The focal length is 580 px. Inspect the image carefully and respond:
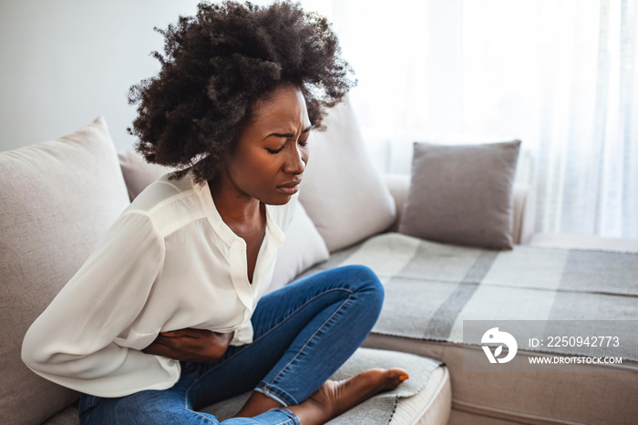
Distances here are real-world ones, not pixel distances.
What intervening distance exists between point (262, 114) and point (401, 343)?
0.80 meters

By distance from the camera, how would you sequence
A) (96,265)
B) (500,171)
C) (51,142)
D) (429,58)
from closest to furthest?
(96,265)
(51,142)
(500,171)
(429,58)

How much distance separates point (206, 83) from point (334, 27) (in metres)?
2.05

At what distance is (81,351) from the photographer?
95 centimetres

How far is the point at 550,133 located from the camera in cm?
259

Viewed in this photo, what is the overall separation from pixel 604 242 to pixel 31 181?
2021 mm

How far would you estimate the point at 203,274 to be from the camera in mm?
1057

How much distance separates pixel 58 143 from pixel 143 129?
0.40m

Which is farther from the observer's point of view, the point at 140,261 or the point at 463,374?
the point at 463,374

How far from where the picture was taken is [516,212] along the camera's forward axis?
2.29 meters

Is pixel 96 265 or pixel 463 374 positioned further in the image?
pixel 463 374

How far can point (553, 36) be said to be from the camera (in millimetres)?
2502

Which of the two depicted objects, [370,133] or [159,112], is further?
[370,133]

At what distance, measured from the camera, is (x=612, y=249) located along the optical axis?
2148mm

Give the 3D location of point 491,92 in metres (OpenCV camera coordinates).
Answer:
(0.79, -0.55, 2.67)

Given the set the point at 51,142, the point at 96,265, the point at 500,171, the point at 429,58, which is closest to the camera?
the point at 96,265

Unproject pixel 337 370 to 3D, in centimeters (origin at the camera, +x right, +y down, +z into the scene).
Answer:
(4, 38, 140)

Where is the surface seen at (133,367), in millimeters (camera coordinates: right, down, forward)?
(-341, 285, 1074)

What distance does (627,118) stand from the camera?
8.02 feet

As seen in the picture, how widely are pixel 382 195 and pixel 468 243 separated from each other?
15.0 inches

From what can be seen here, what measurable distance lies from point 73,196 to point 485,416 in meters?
1.11

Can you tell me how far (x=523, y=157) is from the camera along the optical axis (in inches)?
105

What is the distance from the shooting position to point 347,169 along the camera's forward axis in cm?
222
